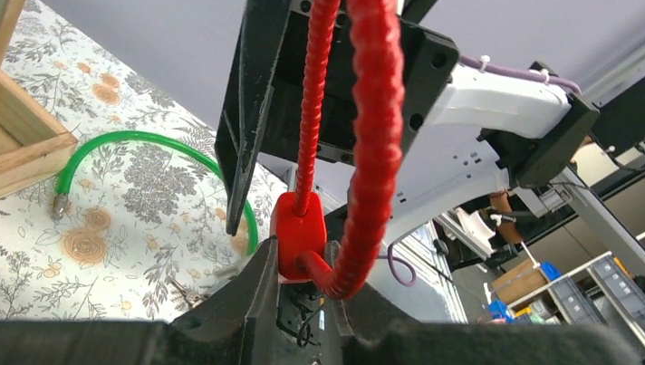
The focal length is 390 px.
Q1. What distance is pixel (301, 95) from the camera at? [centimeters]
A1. The depth is 22.8cm.

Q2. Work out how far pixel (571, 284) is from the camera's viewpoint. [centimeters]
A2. It's about 378.7cm away.

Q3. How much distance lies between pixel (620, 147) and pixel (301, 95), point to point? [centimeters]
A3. Straight line: 88.0cm.

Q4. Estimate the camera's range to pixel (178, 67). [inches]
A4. Roughly 28.6in.

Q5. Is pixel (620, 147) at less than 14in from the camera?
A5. no

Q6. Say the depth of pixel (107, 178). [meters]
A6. 0.472m, roughly.

